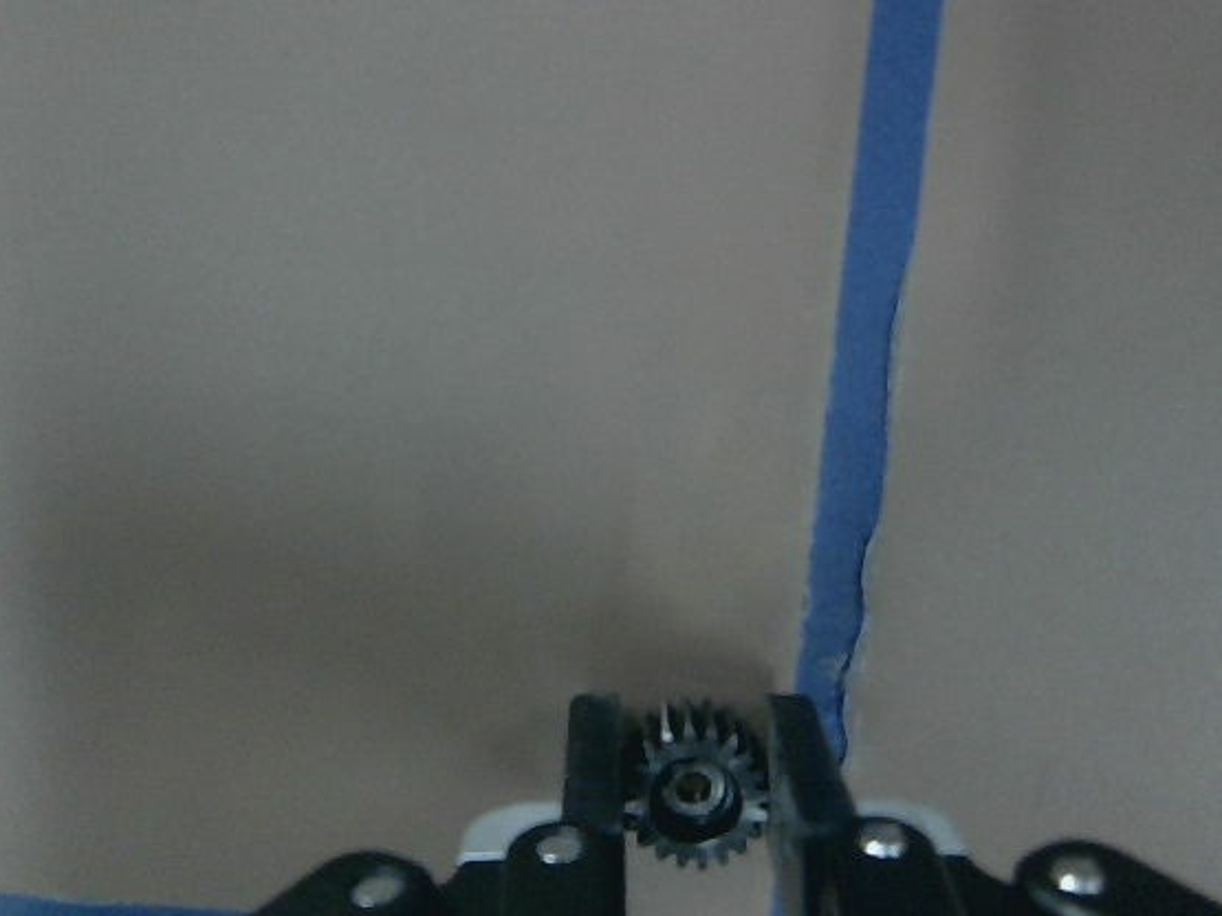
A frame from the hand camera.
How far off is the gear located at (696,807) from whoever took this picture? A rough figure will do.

Roughly 15 centimeters.

